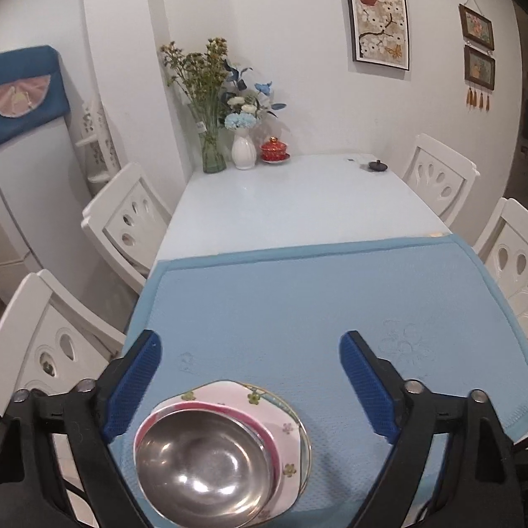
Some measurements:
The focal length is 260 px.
less depth (the floral plate vs the white table) ... the floral plate
estimated width of the red cup ... 10.0 centimetres
real distance the floral plate @ x=284, y=419 to the blue mat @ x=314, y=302 ... 21.7 centimetres
